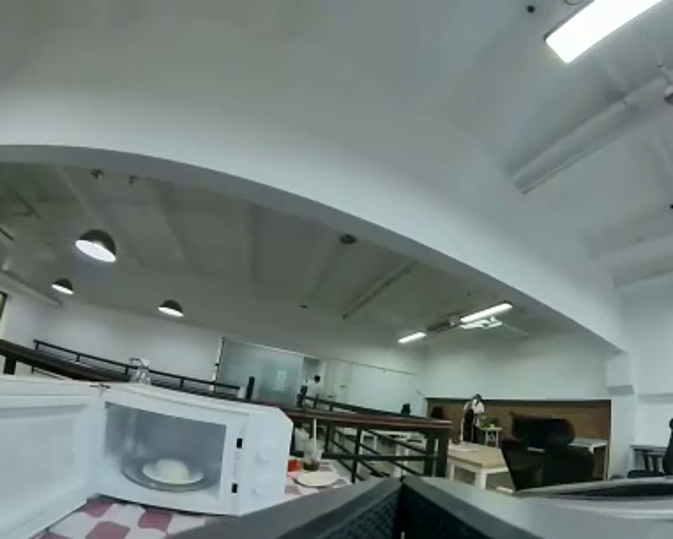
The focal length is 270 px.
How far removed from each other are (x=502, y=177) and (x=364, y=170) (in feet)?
5.142

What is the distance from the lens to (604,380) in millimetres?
2582

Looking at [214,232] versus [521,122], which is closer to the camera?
[521,122]

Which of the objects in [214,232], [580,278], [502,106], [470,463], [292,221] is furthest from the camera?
[214,232]

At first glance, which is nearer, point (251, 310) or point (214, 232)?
point (214, 232)

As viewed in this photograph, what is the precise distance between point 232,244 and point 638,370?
269.80 inches

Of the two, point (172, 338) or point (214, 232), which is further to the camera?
point (172, 338)

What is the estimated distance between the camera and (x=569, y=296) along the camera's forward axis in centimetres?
218.1

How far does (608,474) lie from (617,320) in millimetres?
2331

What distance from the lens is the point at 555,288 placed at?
2131 millimetres

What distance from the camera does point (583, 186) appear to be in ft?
7.190

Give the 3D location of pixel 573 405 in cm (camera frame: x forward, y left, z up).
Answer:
(287.6, -382.9, -202.5)

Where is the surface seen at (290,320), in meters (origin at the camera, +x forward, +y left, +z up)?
(6.052, 1.056, -1.124)

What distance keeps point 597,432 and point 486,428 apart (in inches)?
84.50

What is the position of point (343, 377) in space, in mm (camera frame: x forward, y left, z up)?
(5355, -98, -2255)

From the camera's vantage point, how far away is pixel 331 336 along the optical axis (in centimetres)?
607.7

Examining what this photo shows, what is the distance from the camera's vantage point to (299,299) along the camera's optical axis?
6205 mm

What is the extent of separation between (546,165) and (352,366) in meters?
4.835

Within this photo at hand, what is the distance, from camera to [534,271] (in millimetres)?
2098

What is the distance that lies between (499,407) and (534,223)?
3.915 metres

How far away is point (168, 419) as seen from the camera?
66.7 centimetres

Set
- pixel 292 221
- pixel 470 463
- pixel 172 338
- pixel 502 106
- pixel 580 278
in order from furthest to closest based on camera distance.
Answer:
pixel 172 338 → pixel 292 221 → pixel 580 278 → pixel 502 106 → pixel 470 463

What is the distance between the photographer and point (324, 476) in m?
0.819
